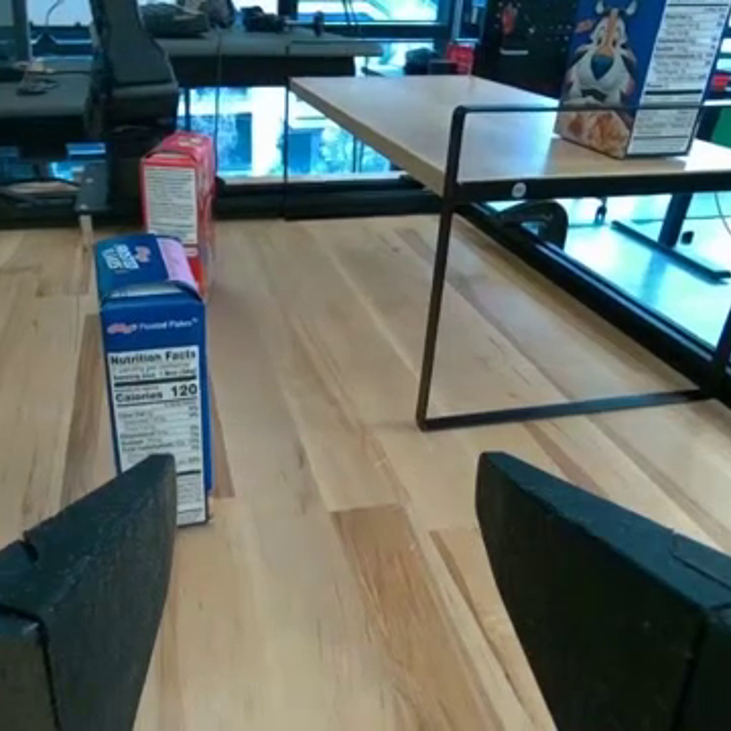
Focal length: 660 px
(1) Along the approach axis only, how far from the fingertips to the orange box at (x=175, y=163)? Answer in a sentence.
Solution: I'd say 15.1 inches.
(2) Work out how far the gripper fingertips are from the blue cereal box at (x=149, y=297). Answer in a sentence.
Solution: I'd put it at 6.5 inches.
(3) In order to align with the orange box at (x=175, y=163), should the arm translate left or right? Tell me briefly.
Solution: Left, no doubt.
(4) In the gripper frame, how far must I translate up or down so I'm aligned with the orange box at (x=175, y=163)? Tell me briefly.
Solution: A correction of 1.0 inches up.
